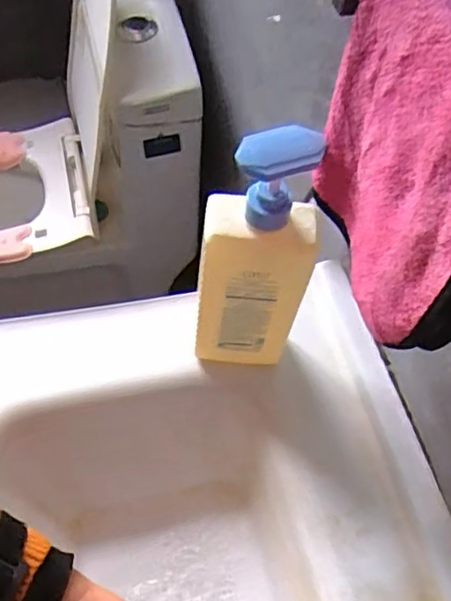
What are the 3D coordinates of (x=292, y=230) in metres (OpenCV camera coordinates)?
(0.051, -0.051, 0.444)

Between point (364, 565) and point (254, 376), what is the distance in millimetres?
218

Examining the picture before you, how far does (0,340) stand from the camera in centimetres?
61.5

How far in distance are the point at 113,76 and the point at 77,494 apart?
892 millimetres

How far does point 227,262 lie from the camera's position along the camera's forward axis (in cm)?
46.2

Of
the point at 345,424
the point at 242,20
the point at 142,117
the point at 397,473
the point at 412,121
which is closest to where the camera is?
the point at 412,121

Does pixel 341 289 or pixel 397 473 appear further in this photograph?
pixel 341 289

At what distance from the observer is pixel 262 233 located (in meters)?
0.45

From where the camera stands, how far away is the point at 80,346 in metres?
0.65

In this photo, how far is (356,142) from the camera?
0.38 meters

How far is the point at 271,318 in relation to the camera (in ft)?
1.71

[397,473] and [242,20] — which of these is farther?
[242,20]

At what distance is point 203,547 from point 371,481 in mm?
202

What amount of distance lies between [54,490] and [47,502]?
15mm

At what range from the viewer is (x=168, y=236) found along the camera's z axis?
1.23 metres

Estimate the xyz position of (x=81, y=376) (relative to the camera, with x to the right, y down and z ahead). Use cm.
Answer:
(-17.3, 9.3, 67.6)

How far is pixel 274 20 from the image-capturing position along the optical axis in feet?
3.83

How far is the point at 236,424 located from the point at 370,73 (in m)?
0.39

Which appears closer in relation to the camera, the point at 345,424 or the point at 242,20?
the point at 345,424

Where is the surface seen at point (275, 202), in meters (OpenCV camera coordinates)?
(0.036, -0.069, 0.430)

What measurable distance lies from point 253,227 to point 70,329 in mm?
286

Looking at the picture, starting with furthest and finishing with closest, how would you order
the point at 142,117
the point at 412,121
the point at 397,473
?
the point at 142,117
the point at 397,473
the point at 412,121

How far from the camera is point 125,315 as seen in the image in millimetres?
637
